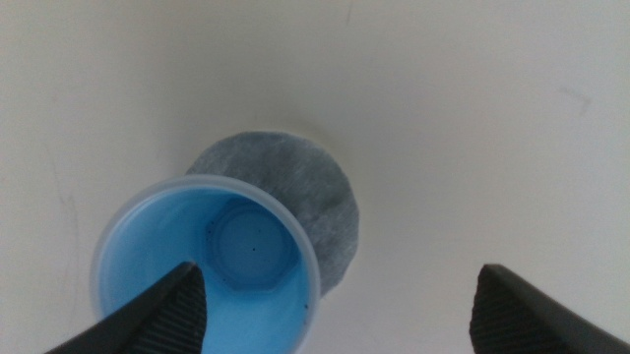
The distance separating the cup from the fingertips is 3.7 inches.
